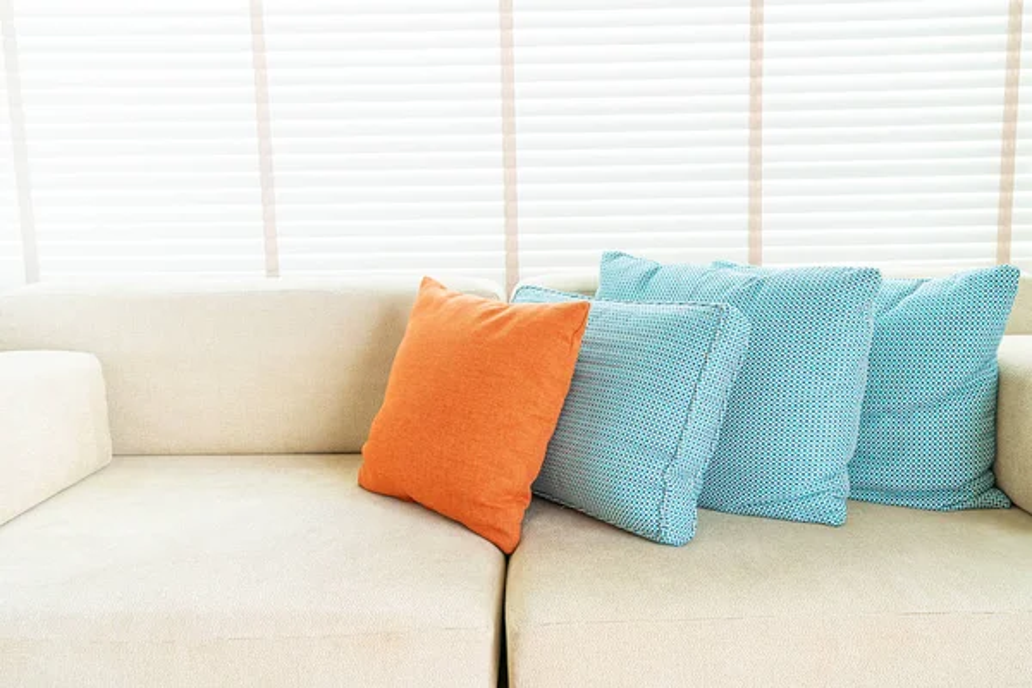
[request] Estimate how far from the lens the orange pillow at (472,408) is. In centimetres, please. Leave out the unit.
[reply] 199.5
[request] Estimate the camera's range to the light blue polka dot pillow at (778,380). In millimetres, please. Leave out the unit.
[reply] 1998
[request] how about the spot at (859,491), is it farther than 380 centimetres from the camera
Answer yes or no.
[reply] no
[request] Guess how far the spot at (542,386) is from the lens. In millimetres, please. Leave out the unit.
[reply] 1991
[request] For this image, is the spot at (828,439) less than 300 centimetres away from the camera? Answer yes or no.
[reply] yes
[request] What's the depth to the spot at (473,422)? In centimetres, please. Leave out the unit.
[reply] 198.7
